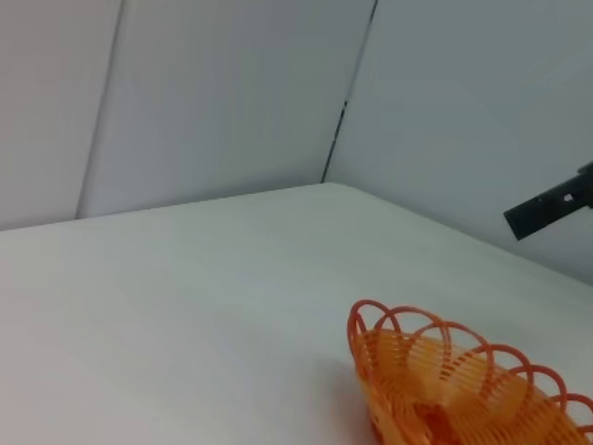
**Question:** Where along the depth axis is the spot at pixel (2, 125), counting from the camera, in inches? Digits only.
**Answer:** 21.1

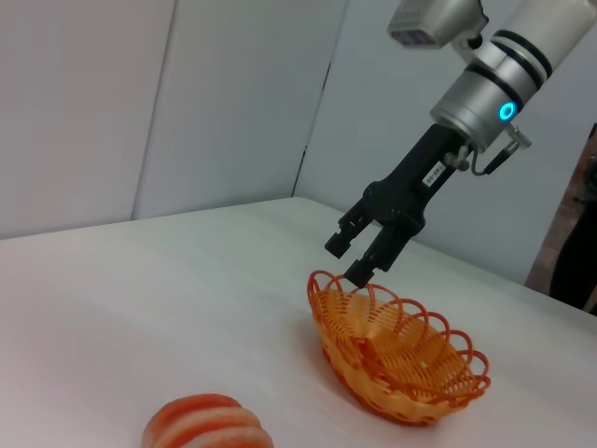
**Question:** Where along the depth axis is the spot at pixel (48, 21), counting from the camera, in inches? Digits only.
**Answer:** 17.7

